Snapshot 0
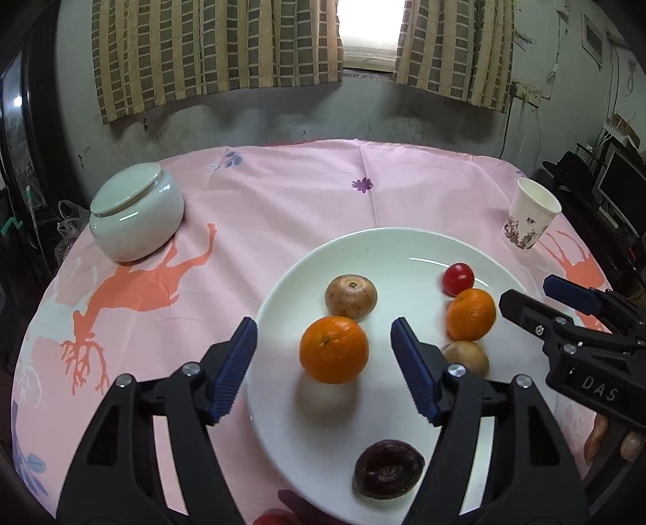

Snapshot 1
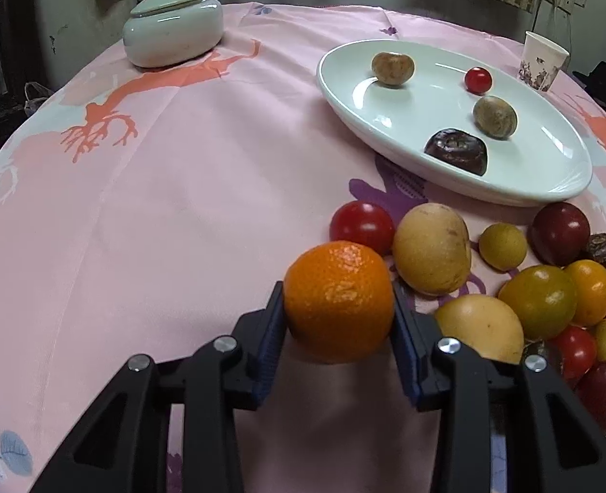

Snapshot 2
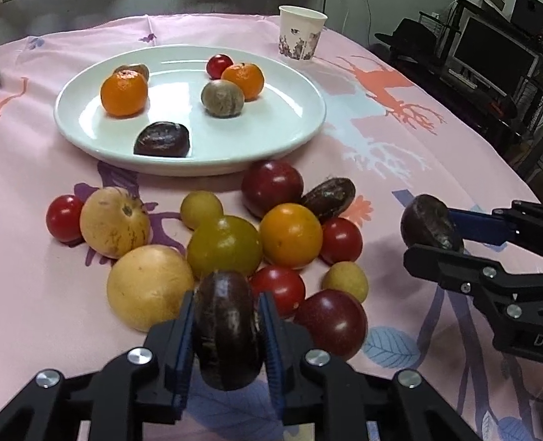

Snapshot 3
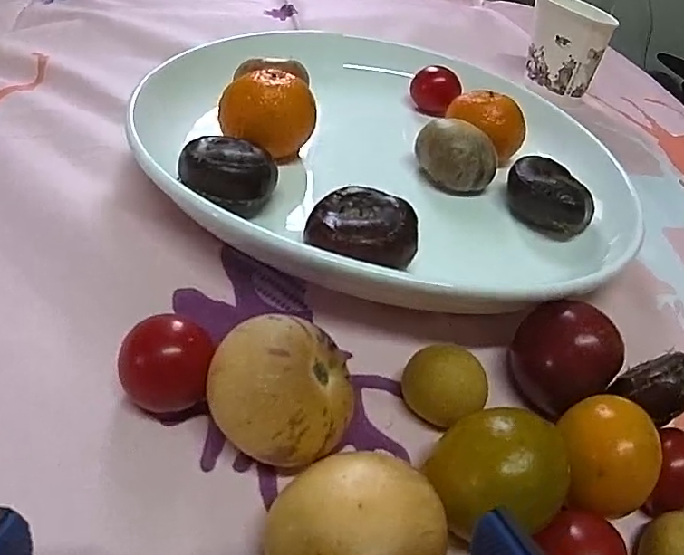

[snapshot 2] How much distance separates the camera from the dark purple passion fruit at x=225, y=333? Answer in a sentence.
The distance between the camera and the dark purple passion fruit at x=225, y=333 comes out to 9.5 cm.
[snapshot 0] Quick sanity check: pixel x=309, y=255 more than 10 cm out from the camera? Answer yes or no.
yes
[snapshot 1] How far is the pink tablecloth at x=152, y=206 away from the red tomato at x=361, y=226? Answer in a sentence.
distance from the pink tablecloth at x=152, y=206 to the red tomato at x=361, y=226 is roughly 12.1 cm
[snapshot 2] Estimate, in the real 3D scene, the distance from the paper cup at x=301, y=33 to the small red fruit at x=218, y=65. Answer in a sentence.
The distance of the paper cup at x=301, y=33 from the small red fruit at x=218, y=65 is about 15.0 cm.
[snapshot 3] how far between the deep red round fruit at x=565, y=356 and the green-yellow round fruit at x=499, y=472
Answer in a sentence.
Taking depth into account, the deep red round fruit at x=565, y=356 and the green-yellow round fruit at x=499, y=472 are 5.7 cm apart.
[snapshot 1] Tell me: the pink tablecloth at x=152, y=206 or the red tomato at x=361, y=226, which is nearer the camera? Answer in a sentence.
Weighing the pink tablecloth at x=152, y=206 against the red tomato at x=361, y=226 for camera distance, the nearer is the red tomato.
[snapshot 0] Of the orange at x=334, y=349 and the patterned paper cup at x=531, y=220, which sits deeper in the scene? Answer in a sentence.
Comparing how far the orange at x=334, y=349 and the patterned paper cup at x=531, y=220 are from the camera, the farther is the patterned paper cup.
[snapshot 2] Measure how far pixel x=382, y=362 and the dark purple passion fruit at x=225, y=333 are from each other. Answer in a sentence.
As the crow flies, pixel x=382, y=362 to the dark purple passion fruit at x=225, y=333 is 11.1 cm.
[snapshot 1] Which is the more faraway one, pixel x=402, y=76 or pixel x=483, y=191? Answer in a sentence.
Of pixel x=402, y=76 and pixel x=483, y=191, the more remote from the camera is pixel x=402, y=76.
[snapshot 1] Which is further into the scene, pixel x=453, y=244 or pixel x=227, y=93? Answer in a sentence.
From the camera's viewpoint, the farther of pixel x=453, y=244 and pixel x=227, y=93 is pixel x=227, y=93.
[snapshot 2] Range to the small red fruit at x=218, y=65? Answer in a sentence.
Along the camera's viewing axis, the small red fruit at x=218, y=65 is 31.8 cm out.
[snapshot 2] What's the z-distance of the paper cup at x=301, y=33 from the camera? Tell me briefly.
The paper cup at x=301, y=33 sits 37.9 cm from the camera.
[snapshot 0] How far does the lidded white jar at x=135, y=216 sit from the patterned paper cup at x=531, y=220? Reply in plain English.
Straight-line distance, the patterned paper cup at x=531, y=220 to the lidded white jar at x=135, y=216: 45.6 cm.
